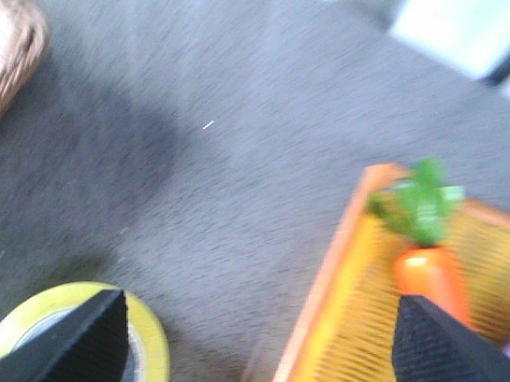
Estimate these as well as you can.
The gap between the jaw tips and the brown basket @ (7, 30) is about 36.3 centimeters.
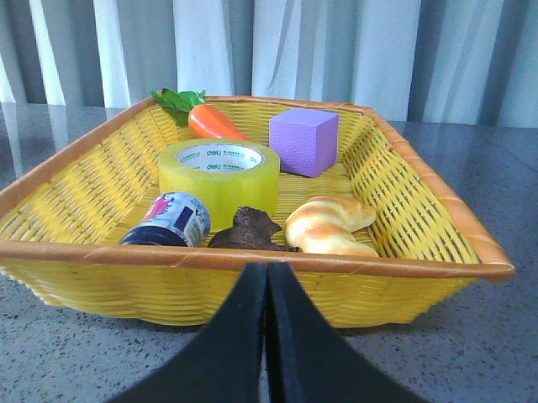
The gap between the jaw tips and the small jar is about 17.0 centimeters.
